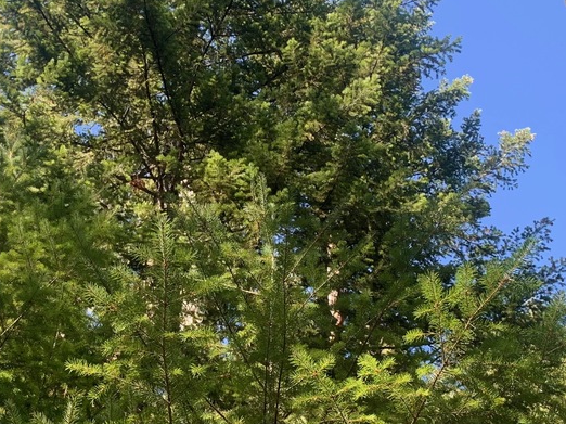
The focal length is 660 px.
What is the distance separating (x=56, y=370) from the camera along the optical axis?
181 inches

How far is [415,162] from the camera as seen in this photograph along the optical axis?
884 cm

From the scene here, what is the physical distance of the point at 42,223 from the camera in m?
4.67

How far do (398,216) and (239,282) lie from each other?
319cm

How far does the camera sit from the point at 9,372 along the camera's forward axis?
446 centimetres

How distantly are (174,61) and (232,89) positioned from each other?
124 centimetres

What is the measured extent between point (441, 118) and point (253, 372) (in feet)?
24.4

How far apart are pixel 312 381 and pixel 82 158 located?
5925 mm

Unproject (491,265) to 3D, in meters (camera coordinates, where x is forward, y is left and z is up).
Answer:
(3.51, -1.05, -0.27)

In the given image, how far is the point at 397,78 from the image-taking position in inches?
423

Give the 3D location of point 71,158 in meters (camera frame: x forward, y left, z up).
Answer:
(8.27, 2.72, 0.68)

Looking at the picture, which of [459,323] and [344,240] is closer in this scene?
[459,323]

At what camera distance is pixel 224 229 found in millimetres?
4508

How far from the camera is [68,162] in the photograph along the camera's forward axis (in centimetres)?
811

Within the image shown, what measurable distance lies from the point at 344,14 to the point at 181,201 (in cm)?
528

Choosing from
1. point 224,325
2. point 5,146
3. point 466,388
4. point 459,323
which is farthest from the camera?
point 5,146

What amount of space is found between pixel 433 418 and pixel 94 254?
8.13 ft

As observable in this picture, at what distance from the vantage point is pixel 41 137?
793 centimetres

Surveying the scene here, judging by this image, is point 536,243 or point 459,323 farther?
point 536,243

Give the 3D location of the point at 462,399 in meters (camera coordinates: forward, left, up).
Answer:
(3.58, -0.93, -0.99)

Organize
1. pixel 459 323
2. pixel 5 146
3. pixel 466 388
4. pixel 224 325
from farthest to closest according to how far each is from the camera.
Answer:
pixel 5 146 → pixel 224 325 → pixel 466 388 → pixel 459 323

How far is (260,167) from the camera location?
735cm

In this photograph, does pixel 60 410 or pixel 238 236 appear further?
pixel 238 236
